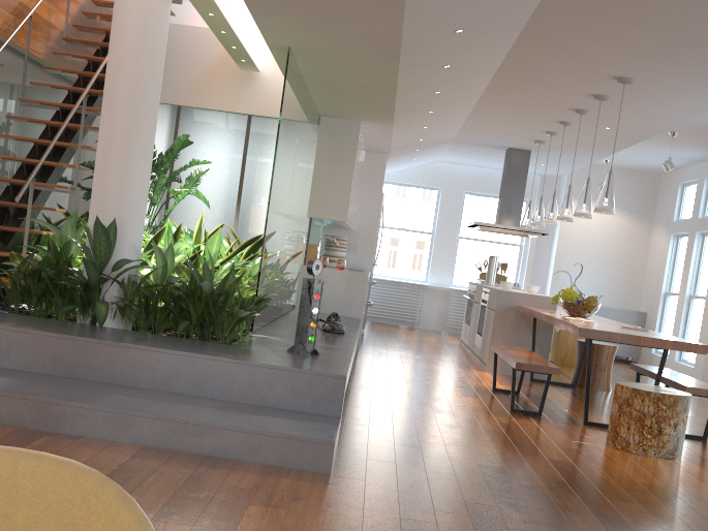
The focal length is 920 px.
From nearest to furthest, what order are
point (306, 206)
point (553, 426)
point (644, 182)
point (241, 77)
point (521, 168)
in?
point (553, 426) < point (306, 206) < point (241, 77) < point (521, 168) < point (644, 182)

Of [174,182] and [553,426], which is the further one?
[174,182]

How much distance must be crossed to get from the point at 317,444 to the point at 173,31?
6617 mm

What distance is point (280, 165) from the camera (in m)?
6.37

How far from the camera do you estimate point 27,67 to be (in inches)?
309

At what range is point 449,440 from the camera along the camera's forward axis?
5.25 m

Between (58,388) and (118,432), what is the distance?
18.6 inches

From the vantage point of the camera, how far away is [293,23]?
17.8 feet

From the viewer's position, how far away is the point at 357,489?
3855 millimetres

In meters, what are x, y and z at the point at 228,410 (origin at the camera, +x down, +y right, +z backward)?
(0.70, -0.61, -4.40)

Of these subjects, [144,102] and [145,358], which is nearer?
[145,358]

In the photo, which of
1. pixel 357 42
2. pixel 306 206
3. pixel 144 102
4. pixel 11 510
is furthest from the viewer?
pixel 306 206

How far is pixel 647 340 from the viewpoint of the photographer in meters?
6.21

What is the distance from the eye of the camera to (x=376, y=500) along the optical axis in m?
3.72

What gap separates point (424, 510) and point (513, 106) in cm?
563

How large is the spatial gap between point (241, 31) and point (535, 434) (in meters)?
4.44

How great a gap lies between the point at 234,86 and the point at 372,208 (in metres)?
2.66

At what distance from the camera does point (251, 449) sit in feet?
13.3

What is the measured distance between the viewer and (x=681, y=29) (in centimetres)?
545

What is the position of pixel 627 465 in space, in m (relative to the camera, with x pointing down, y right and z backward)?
(1.15, 1.57, -5.27)

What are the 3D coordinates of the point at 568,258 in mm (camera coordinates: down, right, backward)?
(-90, 3110, -13433)

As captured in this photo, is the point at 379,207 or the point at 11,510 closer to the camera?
the point at 11,510

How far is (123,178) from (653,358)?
29.7 ft
